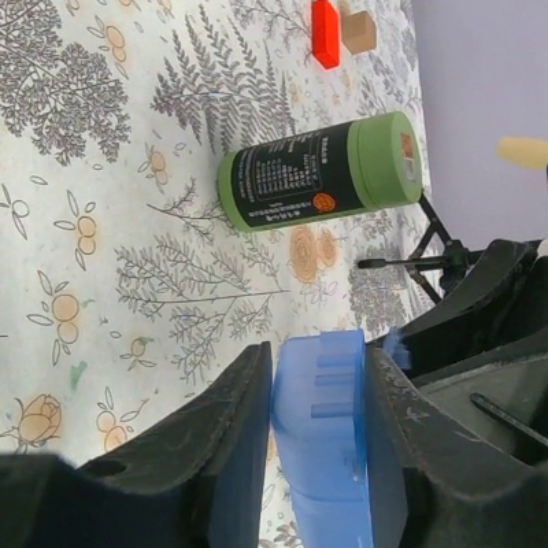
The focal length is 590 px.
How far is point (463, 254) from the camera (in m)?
0.583
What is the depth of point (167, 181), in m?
0.300
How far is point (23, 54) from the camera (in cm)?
23.0
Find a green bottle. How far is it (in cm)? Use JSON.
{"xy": [339, 170], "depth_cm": 30.5}
